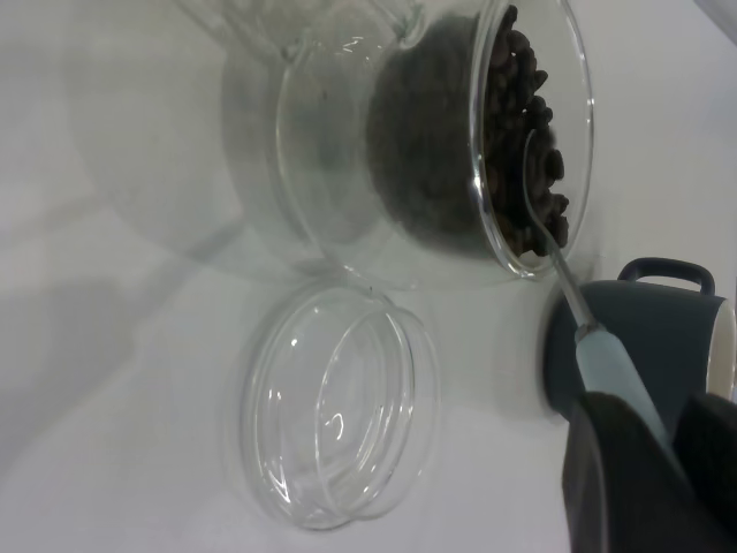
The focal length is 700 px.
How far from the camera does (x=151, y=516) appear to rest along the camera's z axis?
0.20 meters

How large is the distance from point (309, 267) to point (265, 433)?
0.196ft

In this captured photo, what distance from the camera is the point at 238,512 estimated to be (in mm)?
232

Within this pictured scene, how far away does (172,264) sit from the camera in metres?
0.21

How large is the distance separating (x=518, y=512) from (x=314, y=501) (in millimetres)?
178

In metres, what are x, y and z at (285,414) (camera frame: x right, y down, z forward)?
(-0.032, 0.046, 0.247)

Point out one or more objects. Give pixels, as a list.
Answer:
- blue spoon [605, 370]

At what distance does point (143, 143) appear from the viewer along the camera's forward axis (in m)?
0.20

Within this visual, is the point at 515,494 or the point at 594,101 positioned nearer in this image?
the point at 515,494

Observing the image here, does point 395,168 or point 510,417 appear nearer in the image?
point 395,168

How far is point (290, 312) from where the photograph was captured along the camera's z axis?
9.70 inches

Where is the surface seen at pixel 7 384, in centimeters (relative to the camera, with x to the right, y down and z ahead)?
(-8.8, 2.4, 17.1)

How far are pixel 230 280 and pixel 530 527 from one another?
0.27m

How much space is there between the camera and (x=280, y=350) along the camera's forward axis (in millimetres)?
243

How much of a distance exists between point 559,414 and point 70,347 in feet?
1.05

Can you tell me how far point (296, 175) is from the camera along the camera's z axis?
24.4 cm

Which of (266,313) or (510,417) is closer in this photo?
(266,313)

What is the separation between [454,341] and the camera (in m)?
0.34
